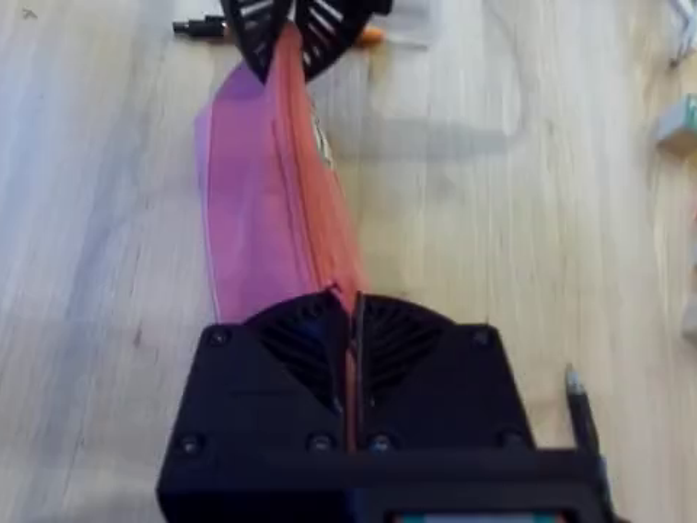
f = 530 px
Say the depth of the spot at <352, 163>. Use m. 0.358 m
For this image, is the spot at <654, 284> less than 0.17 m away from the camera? no
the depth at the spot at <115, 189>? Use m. 0.315 m
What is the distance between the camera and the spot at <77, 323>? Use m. 0.290 m
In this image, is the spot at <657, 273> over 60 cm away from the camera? no
